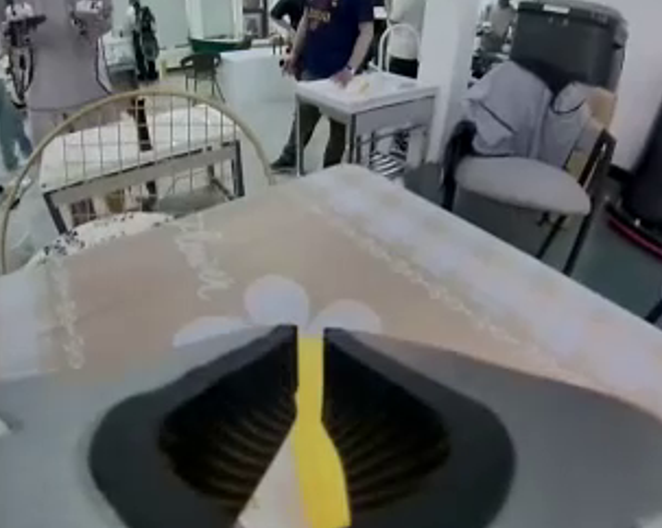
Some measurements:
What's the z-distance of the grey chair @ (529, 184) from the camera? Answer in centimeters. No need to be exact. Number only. 95
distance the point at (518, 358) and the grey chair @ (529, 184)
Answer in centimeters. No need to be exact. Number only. 87
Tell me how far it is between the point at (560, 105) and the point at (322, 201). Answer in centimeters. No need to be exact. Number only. 107
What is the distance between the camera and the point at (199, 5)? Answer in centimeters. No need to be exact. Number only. 399
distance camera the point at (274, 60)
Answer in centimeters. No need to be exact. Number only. 372
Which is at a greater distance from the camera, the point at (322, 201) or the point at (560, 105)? point at (560, 105)
